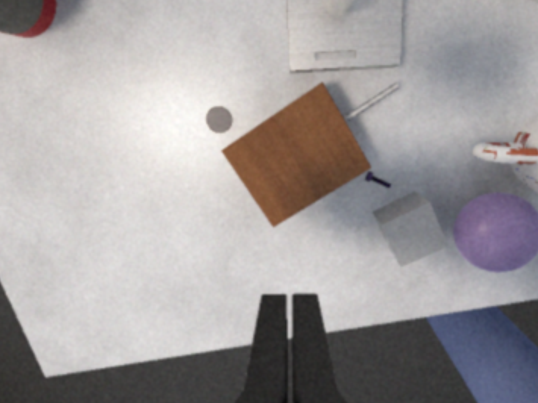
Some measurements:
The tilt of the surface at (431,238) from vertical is 90 deg.
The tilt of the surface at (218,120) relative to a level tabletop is 0 deg.
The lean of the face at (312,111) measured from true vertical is 90 deg.
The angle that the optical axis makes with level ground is 76 deg.
